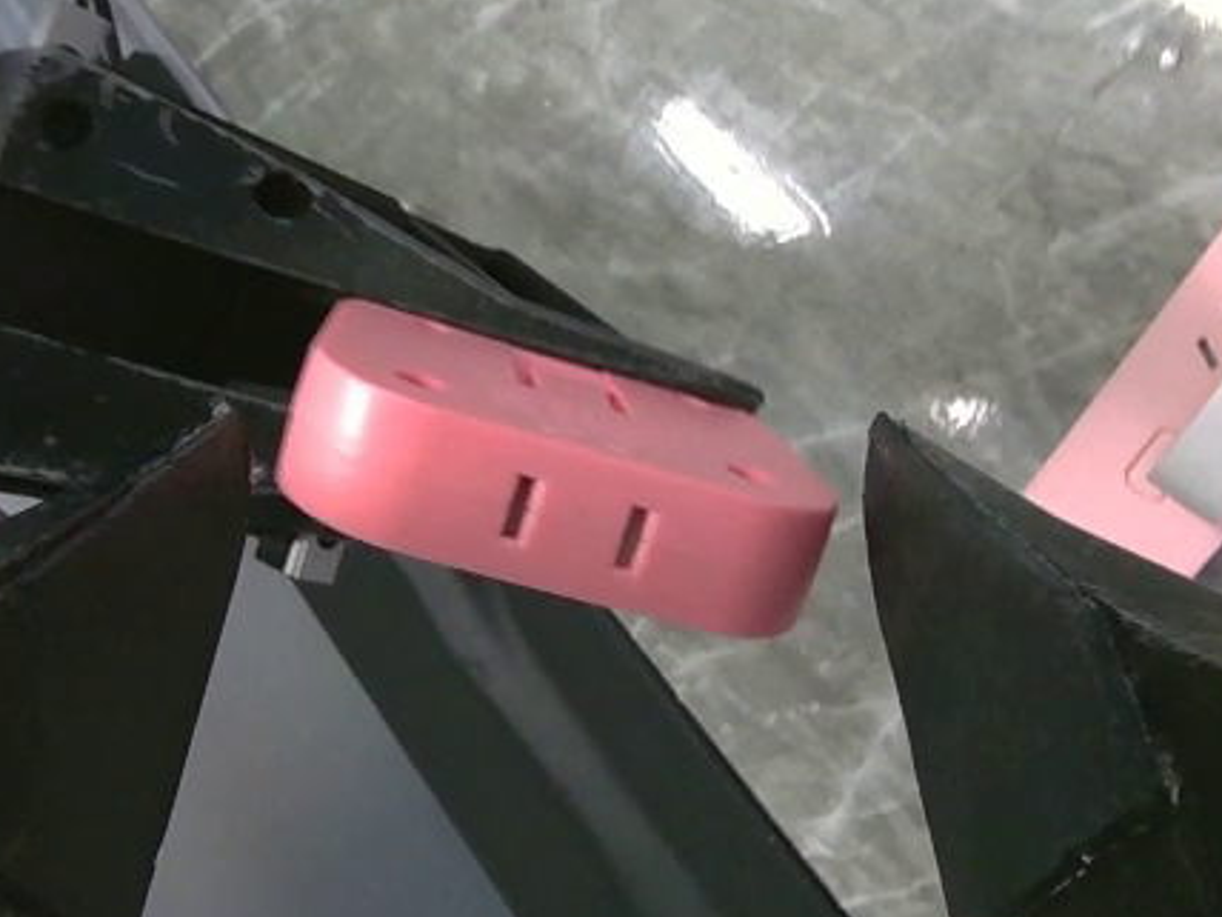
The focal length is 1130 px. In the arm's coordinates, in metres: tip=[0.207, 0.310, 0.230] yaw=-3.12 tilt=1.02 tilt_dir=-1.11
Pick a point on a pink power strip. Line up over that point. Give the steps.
Pink power strip: at (449, 447)
Going straight down, the gripper lands at: (548, 445)
Gap right in the picture ≈ 0.012 m (as if seen from straight overhead; perspective puts the point's pixel left of the landing spot)
Gap up in the picture ≈ 0.004 m
Picture right, in the arm's axes = (cos(yaw), sin(yaw)) = (cos(-3.12), sin(-3.12)) = (-1.000, -0.022)
Picture up, in the arm's axes = (-sin(yaw), cos(yaw)) = (0.022, -1.000)
Move = gap right × picture right + gap up × picture up = 0.012 × (-1.000, -0.022) + 0.004 × (0.022, -1.000) = (-0.012, -0.004) m
New position = tip + move = (0.207, 0.310) + (-0.012, -0.004) = (0.195, 0.306) m
Length of the move = √((-0.012)² + (-0.004)²) = 0.013 m
Lined up before the move (within 0.02 m)? 0.013 < 0.02, so yes
